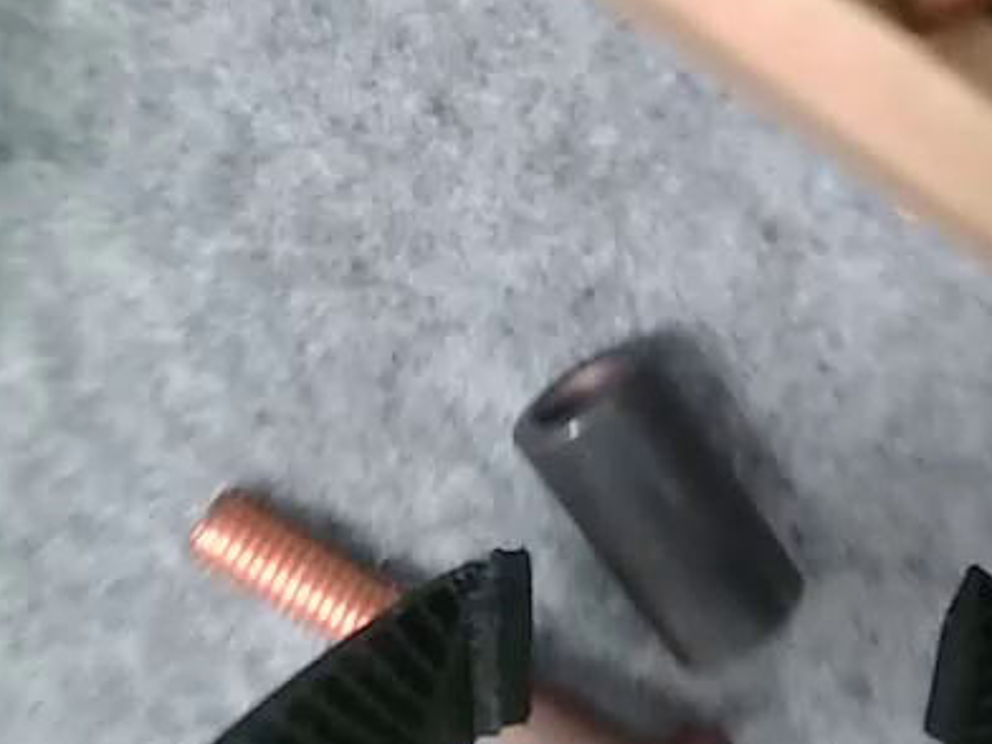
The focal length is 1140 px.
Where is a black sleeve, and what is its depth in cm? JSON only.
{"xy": [661, 497], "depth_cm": 12.1}
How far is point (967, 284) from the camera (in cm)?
13.4
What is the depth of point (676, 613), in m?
0.126
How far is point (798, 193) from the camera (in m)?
0.129
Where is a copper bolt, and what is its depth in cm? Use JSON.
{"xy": [294, 568], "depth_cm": 13.0}
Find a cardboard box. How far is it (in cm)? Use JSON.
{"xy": [874, 69], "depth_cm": 5.9}
